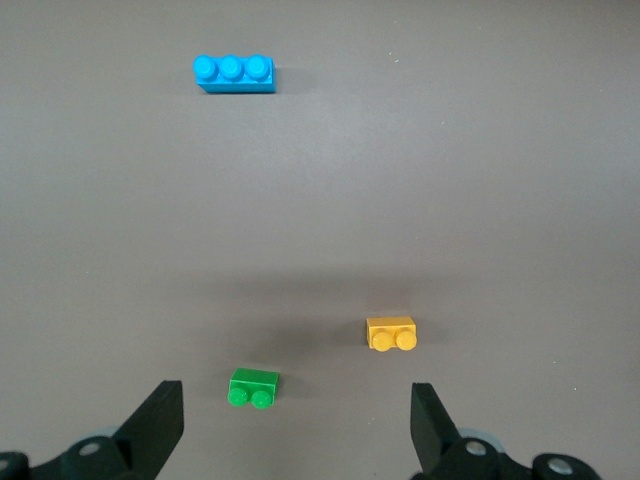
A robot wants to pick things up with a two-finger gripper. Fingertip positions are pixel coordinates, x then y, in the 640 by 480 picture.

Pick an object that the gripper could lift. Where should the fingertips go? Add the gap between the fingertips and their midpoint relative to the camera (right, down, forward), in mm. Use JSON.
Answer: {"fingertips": [[236, 54], [238, 98]], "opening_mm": 55, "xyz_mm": [-109, -215, 493]}

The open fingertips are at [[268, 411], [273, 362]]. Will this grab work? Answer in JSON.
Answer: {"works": true}

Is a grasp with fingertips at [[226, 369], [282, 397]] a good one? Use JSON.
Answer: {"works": true}

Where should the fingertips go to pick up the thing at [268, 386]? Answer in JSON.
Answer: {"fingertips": [[248, 408], [256, 362]]}

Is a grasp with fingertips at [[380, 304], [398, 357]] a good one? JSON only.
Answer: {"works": true}

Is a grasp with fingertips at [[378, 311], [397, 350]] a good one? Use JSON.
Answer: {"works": true}

